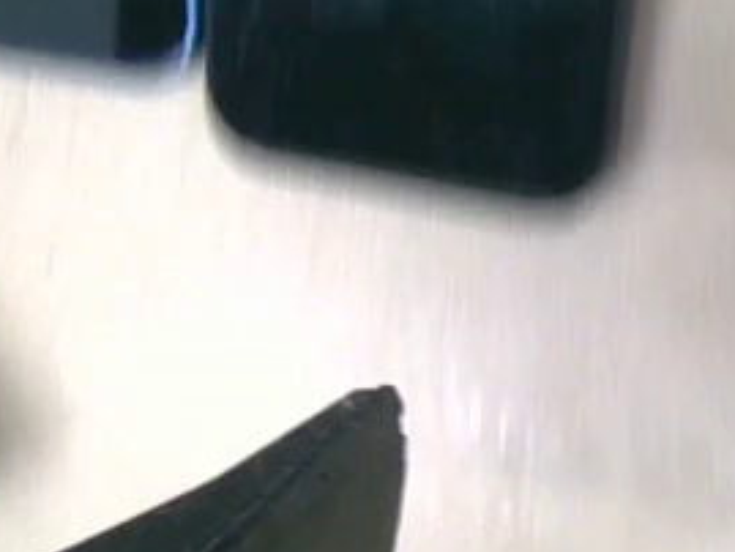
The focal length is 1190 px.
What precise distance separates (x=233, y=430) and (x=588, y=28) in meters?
0.11

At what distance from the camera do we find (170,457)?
0.25 metres

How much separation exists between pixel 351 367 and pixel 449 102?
0.06 m

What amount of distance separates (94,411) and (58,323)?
0.061ft

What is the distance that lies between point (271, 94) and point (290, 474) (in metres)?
0.11

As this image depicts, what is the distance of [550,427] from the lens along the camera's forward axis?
8.26 inches

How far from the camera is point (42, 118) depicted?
0.23 m

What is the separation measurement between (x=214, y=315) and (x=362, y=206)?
0.04 metres

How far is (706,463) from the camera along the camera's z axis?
199 mm

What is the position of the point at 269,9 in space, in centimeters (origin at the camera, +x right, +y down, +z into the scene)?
(-1.5, -4.4, 20.3)

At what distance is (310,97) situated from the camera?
0.20 meters

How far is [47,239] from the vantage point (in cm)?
24.3

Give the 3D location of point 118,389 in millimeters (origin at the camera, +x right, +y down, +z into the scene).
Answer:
(-46, 22, 247)

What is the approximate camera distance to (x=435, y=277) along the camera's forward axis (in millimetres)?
211

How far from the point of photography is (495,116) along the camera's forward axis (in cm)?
19.2

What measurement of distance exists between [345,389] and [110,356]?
49 millimetres

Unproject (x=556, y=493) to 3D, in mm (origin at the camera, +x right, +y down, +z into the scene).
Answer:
(34, 39, 213)

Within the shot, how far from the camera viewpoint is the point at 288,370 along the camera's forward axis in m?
0.23
